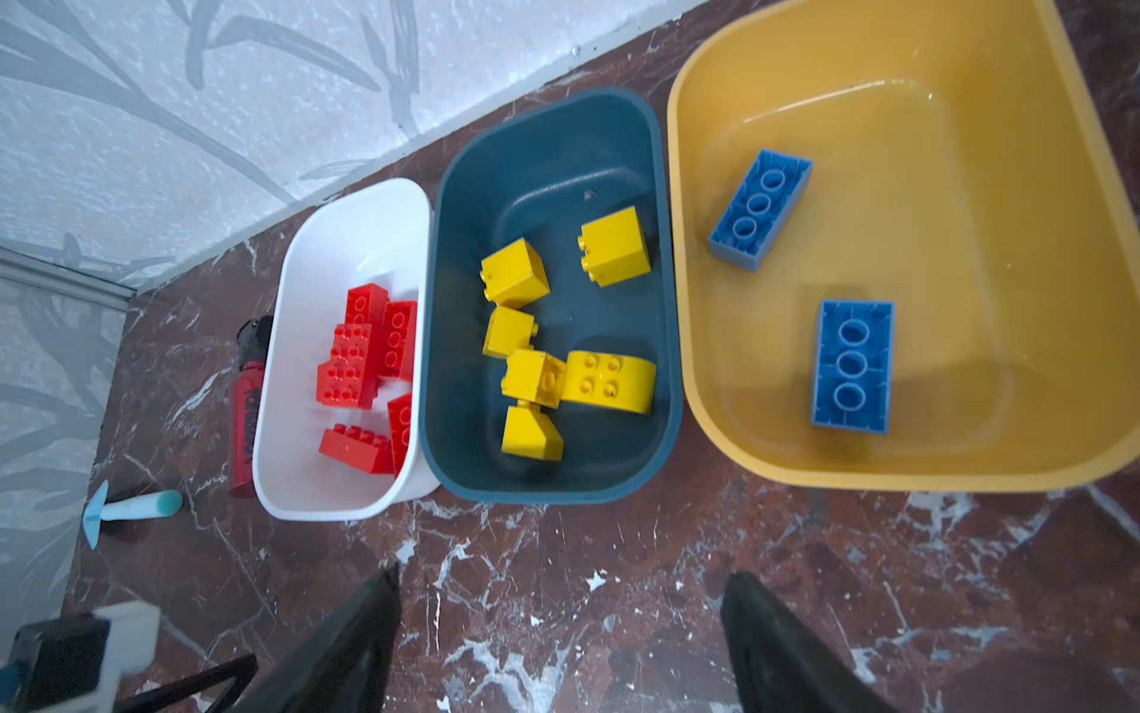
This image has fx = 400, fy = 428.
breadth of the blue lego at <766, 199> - 35 mm.
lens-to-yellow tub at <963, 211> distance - 219 mm.
